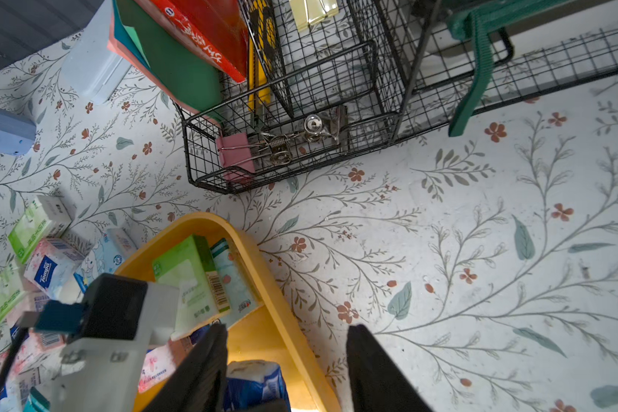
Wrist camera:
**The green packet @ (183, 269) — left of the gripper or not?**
yes

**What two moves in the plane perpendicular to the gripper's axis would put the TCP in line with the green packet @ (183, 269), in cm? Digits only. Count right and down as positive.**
(-10.1, 7.5)

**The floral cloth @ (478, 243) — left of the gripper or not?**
no

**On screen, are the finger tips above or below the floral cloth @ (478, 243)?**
below

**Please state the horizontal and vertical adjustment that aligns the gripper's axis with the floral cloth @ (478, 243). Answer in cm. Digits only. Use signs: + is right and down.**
(16.9, 5.0)

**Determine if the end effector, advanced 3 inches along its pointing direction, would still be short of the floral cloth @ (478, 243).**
yes

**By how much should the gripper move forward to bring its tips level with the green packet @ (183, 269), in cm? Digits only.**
11.7

